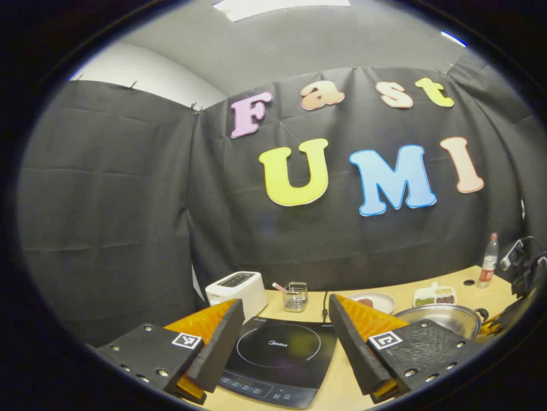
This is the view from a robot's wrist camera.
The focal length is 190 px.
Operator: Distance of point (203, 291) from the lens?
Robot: 103.0 cm
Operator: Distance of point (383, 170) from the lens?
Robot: 69.8 cm
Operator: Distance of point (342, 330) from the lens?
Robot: 9.0 cm
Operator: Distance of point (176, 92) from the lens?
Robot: 141.9 cm
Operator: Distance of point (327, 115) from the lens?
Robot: 82.2 cm
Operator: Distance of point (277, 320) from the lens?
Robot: 47.2 cm
